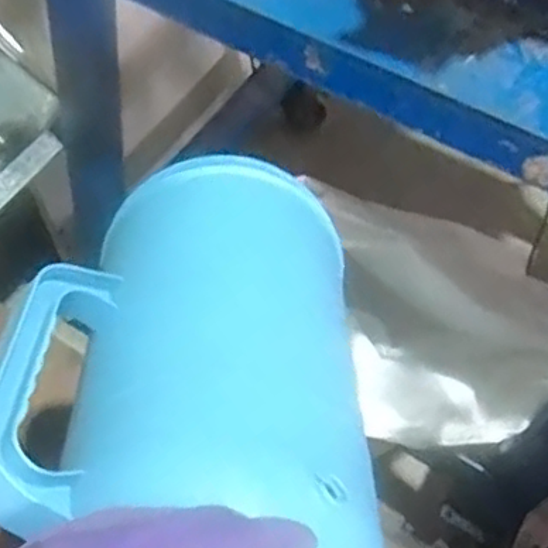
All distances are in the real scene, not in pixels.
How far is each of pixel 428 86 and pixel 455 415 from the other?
1.091ft

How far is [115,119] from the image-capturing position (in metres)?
0.859

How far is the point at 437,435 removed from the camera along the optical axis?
30.62 inches

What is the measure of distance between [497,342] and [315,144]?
68.4cm

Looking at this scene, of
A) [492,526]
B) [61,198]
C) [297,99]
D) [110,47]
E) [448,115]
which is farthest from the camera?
[297,99]

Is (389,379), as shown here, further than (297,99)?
No

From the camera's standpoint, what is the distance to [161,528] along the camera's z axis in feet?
0.901

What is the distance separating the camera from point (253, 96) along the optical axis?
1.285 meters

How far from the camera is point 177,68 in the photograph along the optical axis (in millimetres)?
1265

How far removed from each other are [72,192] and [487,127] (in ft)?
1.638

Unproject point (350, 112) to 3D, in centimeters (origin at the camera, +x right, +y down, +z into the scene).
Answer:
(12.9, -27.4, 142.2)

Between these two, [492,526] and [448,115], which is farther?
[492,526]

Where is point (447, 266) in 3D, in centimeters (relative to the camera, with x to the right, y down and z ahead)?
(17.0, -0.6, 82.3)

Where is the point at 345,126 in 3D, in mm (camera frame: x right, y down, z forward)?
(120, -252, 1433)

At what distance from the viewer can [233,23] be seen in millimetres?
645

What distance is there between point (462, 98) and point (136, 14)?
2.113 ft

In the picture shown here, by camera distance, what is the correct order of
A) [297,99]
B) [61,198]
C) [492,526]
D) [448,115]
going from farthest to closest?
[297,99], [492,526], [61,198], [448,115]

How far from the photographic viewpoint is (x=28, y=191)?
0.902 meters

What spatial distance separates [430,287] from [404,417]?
0.466ft

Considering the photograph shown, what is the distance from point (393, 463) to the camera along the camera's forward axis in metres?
1.118

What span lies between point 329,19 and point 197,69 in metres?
0.717

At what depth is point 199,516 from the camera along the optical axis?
0.278 metres

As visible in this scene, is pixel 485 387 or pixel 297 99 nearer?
pixel 485 387
